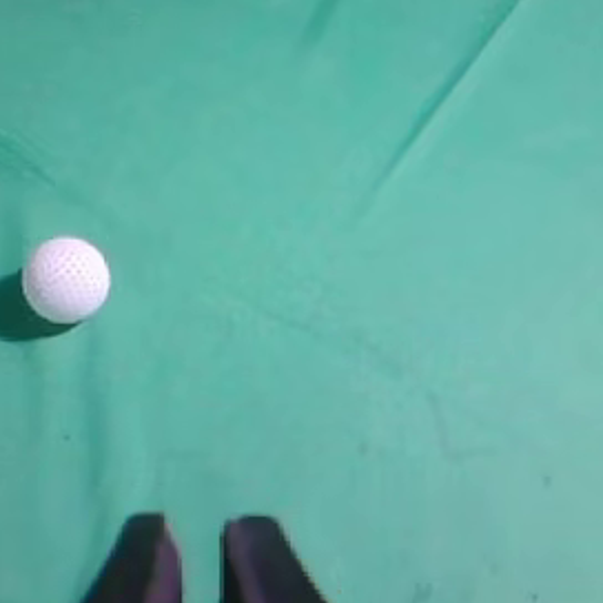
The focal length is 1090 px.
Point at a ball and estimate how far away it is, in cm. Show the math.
Location: (65, 276)
Endpoints: (36, 249), (97, 311)
Size in pixels = √((97 - 36)² + (311 - 249)²) = 87 px
Actual size ≈ 4.0 cm
Distance = focal length · actual size / size in pixels = 1090 · 4.0 / 87 = 50.1 cm
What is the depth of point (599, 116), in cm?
57.8
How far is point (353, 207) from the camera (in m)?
0.55
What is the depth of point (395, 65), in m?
0.61
